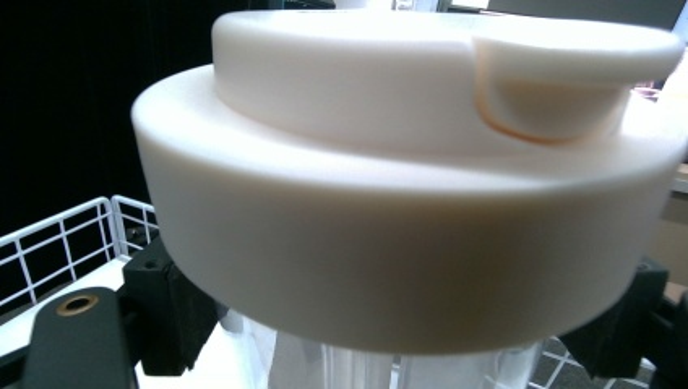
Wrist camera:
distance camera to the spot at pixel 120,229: 266 mm
